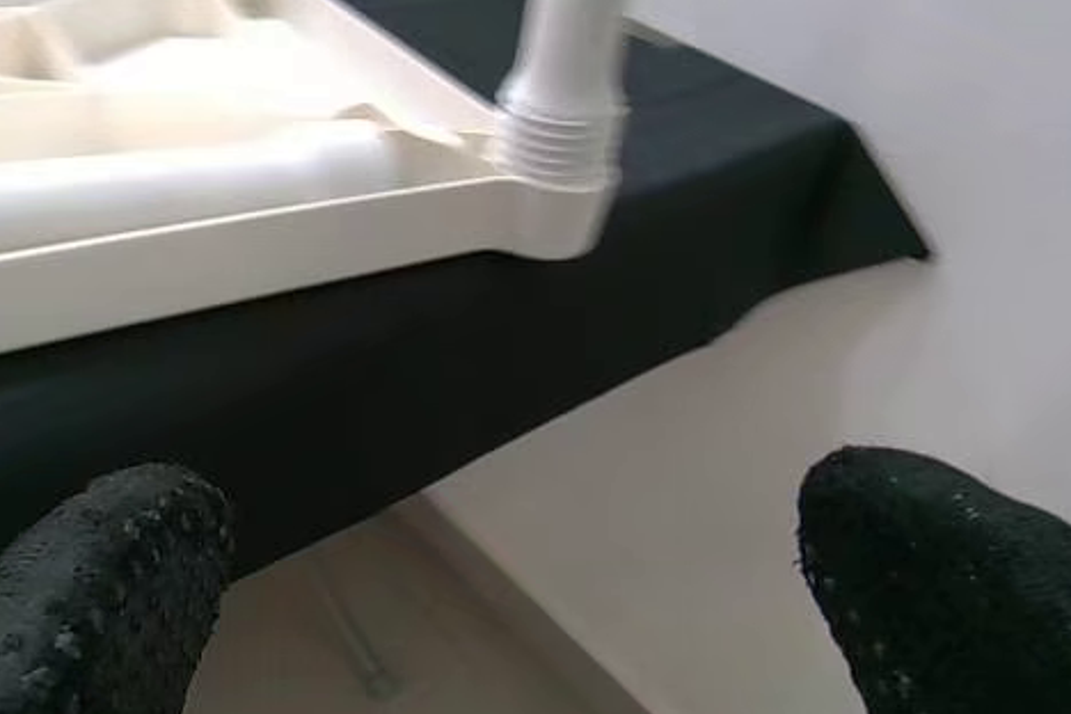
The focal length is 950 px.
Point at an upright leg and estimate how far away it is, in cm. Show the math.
Pixel: (575, 26)
Edges: (526, 16), (626, 28)
Span in pixels = √((626 − 526)² + (28 − 16)²) = 101 px
True span ≈ 4.1 cm
Distance = focal length × true span ÷ span in pixels = 950 × 4.1 ÷ 101 = 38.6 cm
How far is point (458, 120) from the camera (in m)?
0.452
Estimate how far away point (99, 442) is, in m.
0.293
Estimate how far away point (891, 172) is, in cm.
61.0
